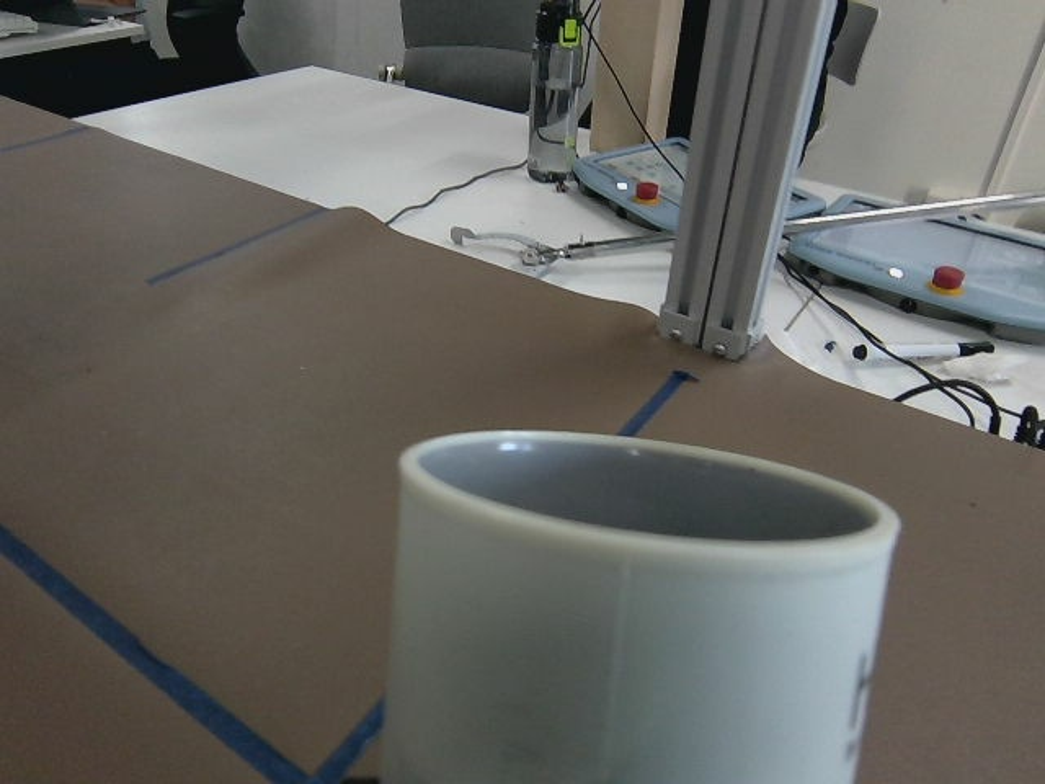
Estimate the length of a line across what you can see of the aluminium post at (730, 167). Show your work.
True size ~ 6.5 cm
Endpoints: (688, 157), (793, 182)
Size in the image = sqrt((793 - 688)**2 + (182 - 157)**2) = 108 px
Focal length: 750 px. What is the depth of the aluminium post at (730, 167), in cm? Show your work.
Distance from the camera = focal length * true size / size in the image = 750 * 6.5 / 108 = 45.1 cm
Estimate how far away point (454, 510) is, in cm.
11.6
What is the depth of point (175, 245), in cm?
66.0
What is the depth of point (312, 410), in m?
0.474
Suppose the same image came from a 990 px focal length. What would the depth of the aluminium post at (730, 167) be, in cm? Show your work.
Distance from the camera = focal length * true size / size in the image = 990 * 6.5 / 108 = 59.6 cm
